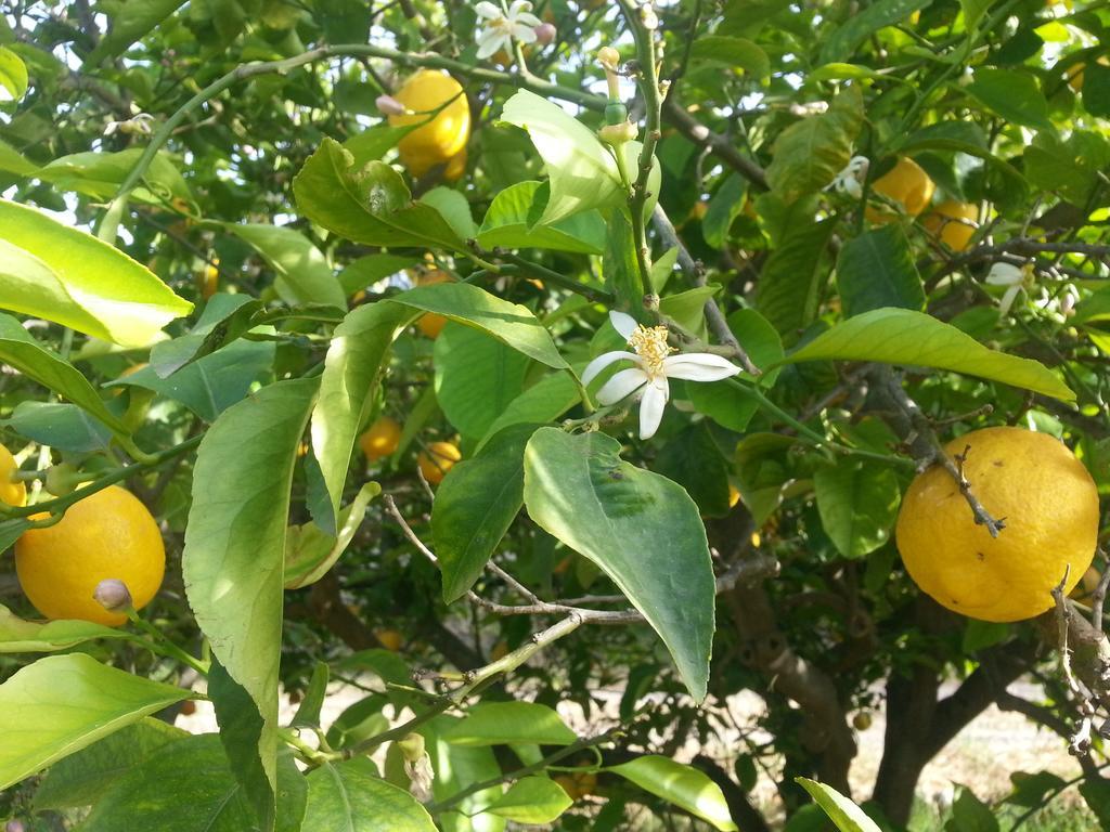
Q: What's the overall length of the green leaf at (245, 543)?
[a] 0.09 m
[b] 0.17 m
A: a
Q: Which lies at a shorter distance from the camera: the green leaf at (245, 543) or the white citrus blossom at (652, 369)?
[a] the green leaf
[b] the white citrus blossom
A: a
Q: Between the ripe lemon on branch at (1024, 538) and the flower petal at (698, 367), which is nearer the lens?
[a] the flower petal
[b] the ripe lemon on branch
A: a
